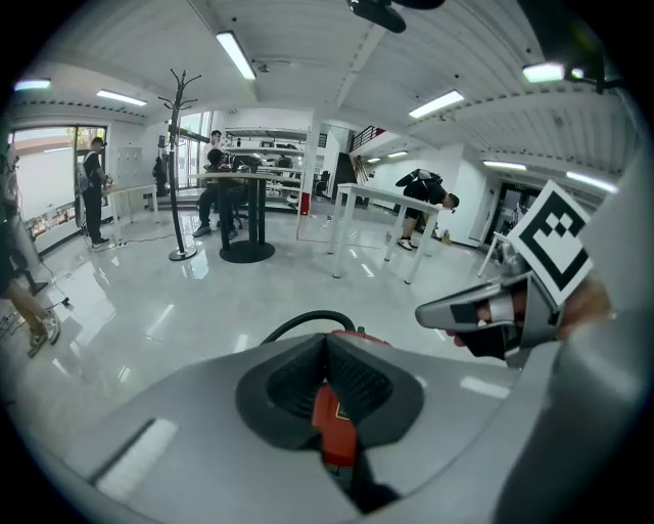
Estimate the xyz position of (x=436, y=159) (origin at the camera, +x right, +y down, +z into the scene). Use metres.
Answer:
(3.156, -2.915, 3.314)

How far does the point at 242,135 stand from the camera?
2.64 m

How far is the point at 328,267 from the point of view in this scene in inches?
55.26

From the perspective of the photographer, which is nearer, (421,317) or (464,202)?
(421,317)

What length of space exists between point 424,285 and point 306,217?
2527mm

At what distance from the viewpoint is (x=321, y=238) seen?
81.72 inches

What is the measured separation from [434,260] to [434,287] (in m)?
0.96

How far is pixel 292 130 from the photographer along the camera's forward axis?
2464mm

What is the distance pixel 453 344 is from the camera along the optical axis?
0.75 metres

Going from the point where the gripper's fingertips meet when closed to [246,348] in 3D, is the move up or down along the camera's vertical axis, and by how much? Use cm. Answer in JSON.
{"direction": "down", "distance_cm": 34.1}

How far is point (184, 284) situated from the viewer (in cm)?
88.0

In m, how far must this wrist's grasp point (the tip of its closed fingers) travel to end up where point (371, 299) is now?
1.05

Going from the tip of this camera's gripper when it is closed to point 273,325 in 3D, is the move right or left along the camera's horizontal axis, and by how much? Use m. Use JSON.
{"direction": "left", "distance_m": 0.277}

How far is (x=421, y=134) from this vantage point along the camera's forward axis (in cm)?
292.1

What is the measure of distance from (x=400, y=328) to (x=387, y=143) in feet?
17.64

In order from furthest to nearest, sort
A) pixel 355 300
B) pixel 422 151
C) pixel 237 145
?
pixel 422 151 → pixel 237 145 → pixel 355 300

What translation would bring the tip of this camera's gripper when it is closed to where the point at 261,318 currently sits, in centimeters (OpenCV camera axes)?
(-35.5, 25.4, 67.7)

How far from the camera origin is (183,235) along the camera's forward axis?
155.9 cm

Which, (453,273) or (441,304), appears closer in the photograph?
(441,304)

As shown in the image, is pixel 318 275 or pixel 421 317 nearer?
pixel 421 317

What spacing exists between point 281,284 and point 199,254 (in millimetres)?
938

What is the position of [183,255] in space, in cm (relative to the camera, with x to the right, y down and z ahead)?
(-131.6, -6.9, 115.3)

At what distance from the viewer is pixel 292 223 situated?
256.3cm

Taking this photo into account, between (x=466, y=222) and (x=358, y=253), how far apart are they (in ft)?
13.55

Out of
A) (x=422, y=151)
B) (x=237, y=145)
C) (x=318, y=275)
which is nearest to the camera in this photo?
(x=318, y=275)

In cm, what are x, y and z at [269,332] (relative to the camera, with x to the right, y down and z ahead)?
(-27.9, 35.1, 72.2)

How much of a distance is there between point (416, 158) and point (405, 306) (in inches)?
207.17
